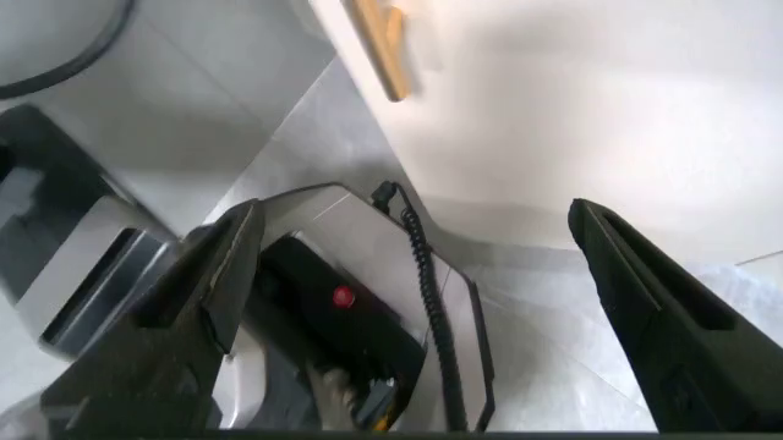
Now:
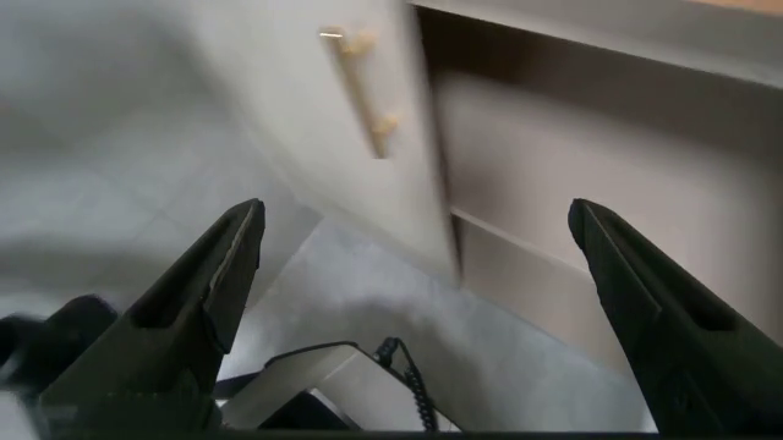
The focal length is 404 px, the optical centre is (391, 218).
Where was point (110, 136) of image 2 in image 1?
out of view
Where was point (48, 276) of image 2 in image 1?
[49, 33]
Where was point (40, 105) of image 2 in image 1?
out of view
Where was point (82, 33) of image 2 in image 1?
out of view
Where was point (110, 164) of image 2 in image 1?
out of view
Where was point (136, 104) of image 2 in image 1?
out of view
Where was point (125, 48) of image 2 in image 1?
out of view
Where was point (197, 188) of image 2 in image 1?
out of view
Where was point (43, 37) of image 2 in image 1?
out of view
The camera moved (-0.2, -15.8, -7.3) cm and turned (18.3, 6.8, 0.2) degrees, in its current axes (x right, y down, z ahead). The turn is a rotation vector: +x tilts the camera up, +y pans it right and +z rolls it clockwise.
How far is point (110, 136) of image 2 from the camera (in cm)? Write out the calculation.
Same point in image 1: out of view, so can't triangulate
Depth ≈ 55.2 cm
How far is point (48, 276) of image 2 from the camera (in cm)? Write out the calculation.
Same point in image 1: (49, 33)
Lens distortion: small
Without the rotation = (49, 33) rotated by (-18.3, -6.8, -0.2) degrees = (-5, 163)
Parallax in y = 163 - 276 = -113 px
Pixels from centre = 163 - 218 = -55 px
Depth = (focal length * move down - pixels from centre * move ahead) / parallax = (404 * (-15.8) - (-55) * (-7.3)) / (-113) = (-6383.2 - 401.5) / (-113) = -6784.7 / (-113) = 60.0 cm
